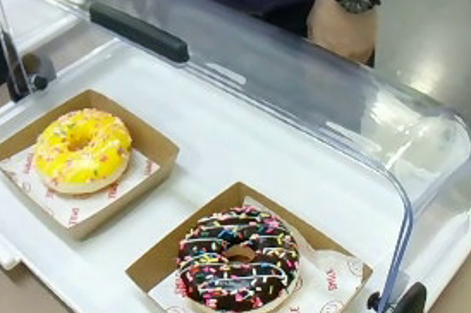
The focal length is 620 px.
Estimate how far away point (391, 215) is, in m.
0.513
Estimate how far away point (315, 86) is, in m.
0.372
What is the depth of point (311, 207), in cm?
53.2
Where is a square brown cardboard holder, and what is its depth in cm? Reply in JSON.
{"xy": [152, 143], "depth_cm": 58.2}
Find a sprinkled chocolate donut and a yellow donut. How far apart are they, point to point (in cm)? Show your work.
Sprinkled chocolate donut: at (239, 255), depth ≈ 46.1 cm
Yellow donut: at (83, 152), depth ≈ 56.5 cm
Difference in the image plane ≈ 15.5 cm
Depth difference = 56.5 - 46.1 = 10.4 cm
Distance = √(difference in the image plane² + depth difference²) = √(15.5² + 10.4²) = 18.7 cm
